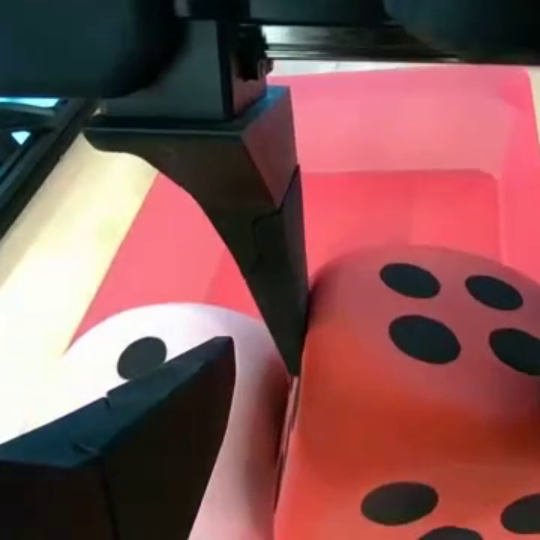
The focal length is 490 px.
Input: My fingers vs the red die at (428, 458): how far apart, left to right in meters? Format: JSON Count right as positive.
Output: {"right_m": 0.007}
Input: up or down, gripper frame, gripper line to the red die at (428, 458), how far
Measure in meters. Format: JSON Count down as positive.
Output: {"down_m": 0.012}
